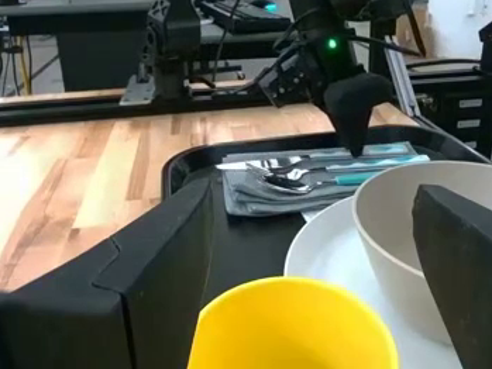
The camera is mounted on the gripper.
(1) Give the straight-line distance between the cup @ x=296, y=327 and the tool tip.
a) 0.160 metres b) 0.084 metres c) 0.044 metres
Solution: a
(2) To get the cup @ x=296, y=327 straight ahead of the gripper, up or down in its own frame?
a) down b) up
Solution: a
